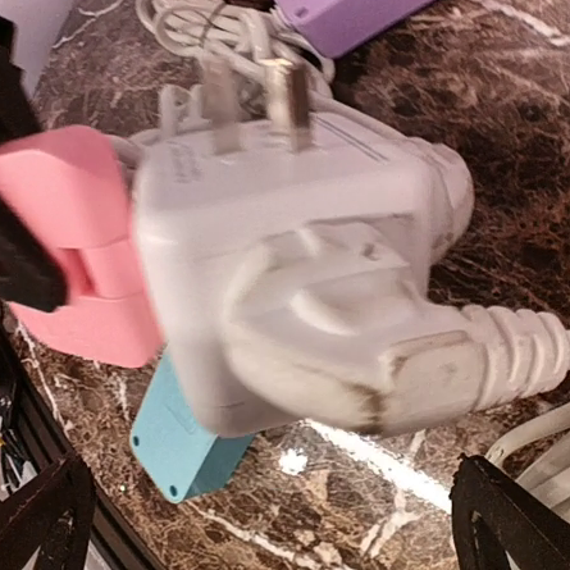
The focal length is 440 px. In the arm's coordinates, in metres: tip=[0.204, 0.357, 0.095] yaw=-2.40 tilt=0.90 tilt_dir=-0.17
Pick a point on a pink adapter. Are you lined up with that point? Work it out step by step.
Pink adapter: at (59, 178)
Where the gripper would land if lowered straight down: (404, 433)
Gap right in the picture ≈ -0.021 m
Gap up in the picture ≈ 0.066 m
Picture right, in the arm's axes = (cos(yaw), sin(yaw)) = (cos(-2.40), sin(-2.40)) = (-0.737, -0.675)
Picture up, in the arm's axes = (-sin(yaw), cos(yaw)) = (0.675, -0.737)
Move = gap right × picture right + gap up × picture up = -0.021 × (-0.737, -0.675) + 0.066 × (0.675, -0.737) = (0.060, -0.034) m
New position = tip + move = (0.204, 0.357) + (0.060, -0.034) = (0.264, 0.323) m
Distance to move = √(0.060² + (-0.034)²) = 0.069 m
Lined up (within 0.02 m)? 0.069 ≥ 0.02, so no
